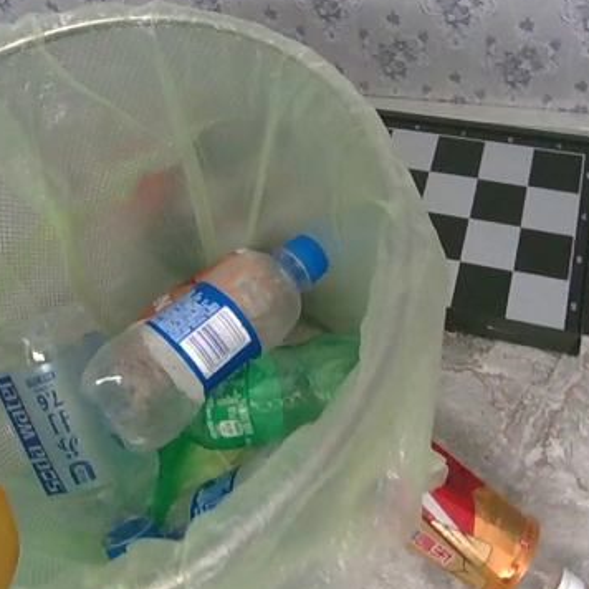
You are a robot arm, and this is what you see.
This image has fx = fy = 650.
Q: Split the photo with one vertical cut so the blue-capped bottle at x=148, y=381 and the green soda bottle at x=287, y=386 land in different parts: is the blue-capped bottle at x=148, y=381 in the right or left part?
A: Left.
Q: Rotate the picture 90 degrees clockwise. Does the blue-capped bottle at x=148, y=381 end up below or above the green soda bottle at x=287, y=386?
A: Above.
